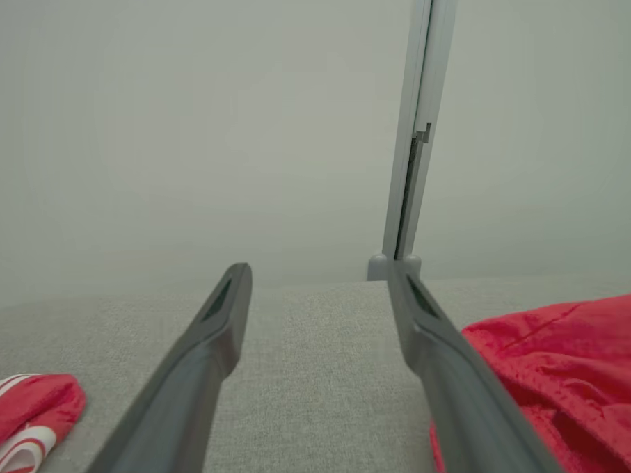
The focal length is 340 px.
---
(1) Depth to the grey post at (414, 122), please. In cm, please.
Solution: Estimated at 62.0 centimeters.
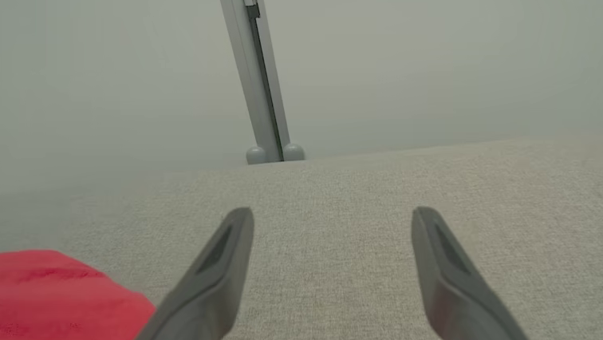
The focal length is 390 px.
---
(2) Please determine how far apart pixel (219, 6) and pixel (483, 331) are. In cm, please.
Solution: Roughly 67.8 centimeters.
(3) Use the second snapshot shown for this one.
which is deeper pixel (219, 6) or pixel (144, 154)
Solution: It's pixel (144, 154).
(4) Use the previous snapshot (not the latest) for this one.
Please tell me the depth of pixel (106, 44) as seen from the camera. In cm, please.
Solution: It's 52.9 centimeters away.
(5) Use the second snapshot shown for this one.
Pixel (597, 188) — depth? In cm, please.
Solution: Roughly 29.9 centimeters.
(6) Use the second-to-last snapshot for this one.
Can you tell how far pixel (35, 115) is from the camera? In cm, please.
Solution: It's 56.1 centimeters away.
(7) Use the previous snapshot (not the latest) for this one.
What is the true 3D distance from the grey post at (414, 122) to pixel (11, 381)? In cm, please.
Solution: approx 62.9 centimeters
